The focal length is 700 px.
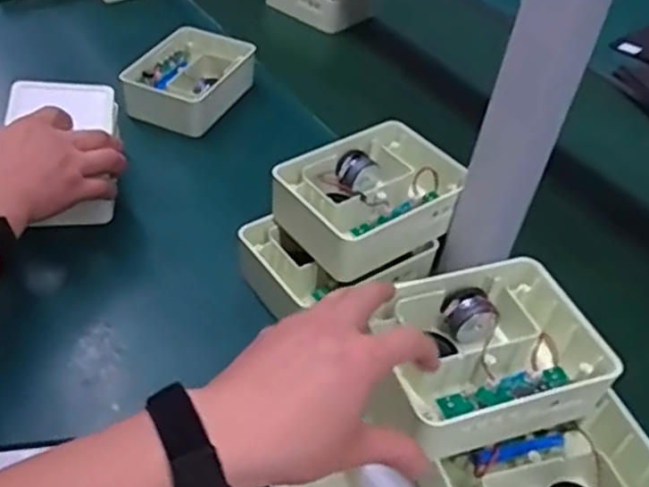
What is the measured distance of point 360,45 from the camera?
101.4cm

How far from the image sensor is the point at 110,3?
97.7 centimetres

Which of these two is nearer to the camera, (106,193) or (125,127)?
(106,193)

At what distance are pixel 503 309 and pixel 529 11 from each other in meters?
0.207

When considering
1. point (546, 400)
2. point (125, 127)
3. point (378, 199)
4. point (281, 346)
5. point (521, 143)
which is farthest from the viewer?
point (125, 127)

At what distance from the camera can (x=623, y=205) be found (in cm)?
75.8

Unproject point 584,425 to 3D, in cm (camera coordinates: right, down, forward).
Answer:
(18.0, 12.7, 52.7)

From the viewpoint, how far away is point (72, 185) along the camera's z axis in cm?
55.4

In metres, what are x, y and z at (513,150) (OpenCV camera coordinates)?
(0.136, -0.069, 0.527)

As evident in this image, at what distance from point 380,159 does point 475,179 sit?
0.102 m

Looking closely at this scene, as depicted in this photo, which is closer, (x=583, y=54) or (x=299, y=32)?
(x=583, y=54)

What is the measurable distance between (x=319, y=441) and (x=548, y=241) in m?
0.491

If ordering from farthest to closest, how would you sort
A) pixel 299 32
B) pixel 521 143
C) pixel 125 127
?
1. pixel 299 32
2. pixel 125 127
3. pixel 521 143

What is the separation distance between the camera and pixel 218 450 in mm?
318

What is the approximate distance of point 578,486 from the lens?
50.5 cm

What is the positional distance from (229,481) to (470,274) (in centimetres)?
25.5

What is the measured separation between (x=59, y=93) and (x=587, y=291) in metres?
0.573

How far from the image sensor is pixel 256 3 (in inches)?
41.61

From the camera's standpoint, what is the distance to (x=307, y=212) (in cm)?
58.3

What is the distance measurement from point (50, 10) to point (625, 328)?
84.4 cm

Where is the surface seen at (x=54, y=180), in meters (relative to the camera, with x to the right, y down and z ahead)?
(-0.215, -0.050, 0.535)

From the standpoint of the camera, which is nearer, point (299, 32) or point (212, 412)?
point (212, 412)

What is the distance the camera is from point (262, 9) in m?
1.032
